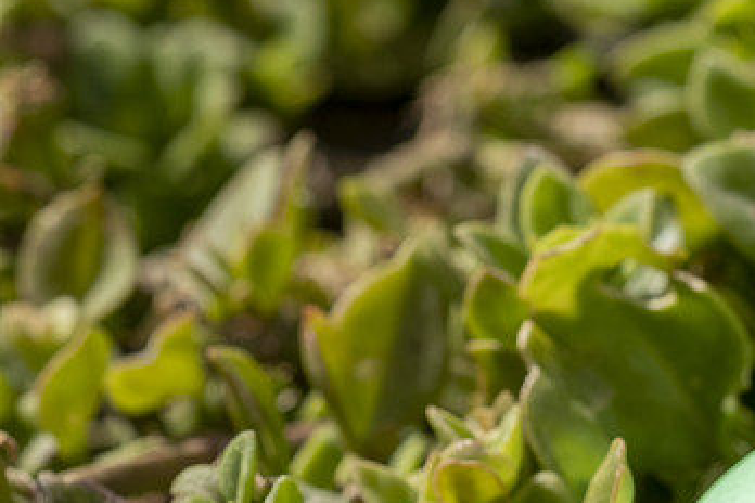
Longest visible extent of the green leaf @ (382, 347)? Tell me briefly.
around 0.029 m

